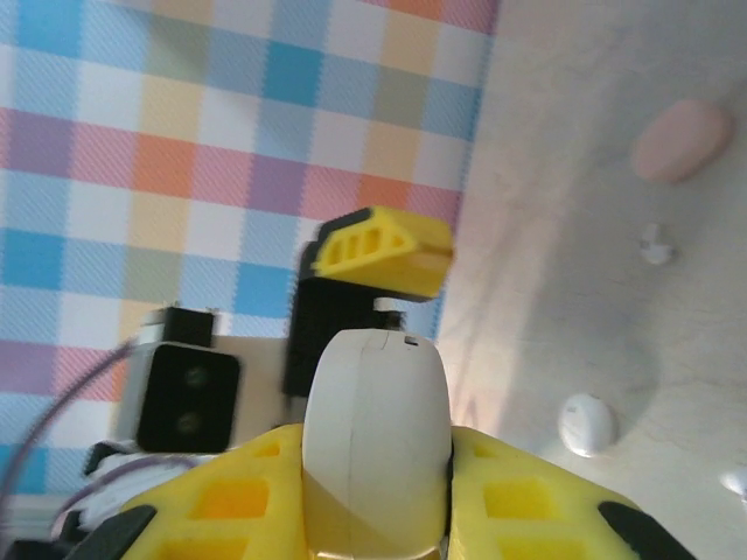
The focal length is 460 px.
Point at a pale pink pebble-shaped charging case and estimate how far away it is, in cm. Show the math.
Location: (691, 133)
Endpoints: (658, 117), (702, 166)
Apparent size = √((702 − 658)² + (166 − 117)²) = 66 px
Actual size ≈ 4.5 cm
Distance from the camera = focal length × actual size / apparent size = 460 × 4.5 / 66 = 31.4 cm
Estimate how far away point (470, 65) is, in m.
0.762
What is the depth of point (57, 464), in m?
0.760
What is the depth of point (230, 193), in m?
0.732
